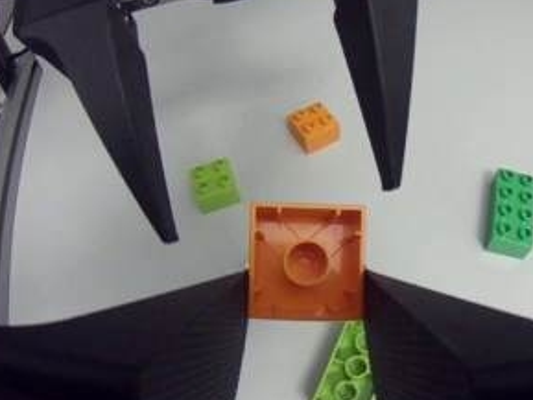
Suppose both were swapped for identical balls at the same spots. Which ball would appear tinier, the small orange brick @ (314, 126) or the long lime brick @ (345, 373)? The small orange brick.
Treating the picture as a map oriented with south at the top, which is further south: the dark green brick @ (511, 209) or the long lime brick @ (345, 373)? The dark green brick.
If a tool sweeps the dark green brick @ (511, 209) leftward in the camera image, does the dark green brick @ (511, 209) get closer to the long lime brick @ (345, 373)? Yes.
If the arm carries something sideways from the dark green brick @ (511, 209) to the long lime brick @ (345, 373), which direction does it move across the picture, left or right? Left.
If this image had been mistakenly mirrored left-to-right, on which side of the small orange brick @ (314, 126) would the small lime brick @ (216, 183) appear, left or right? Right.
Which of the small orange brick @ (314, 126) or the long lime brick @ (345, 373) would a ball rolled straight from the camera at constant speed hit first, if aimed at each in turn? The long lime brick.
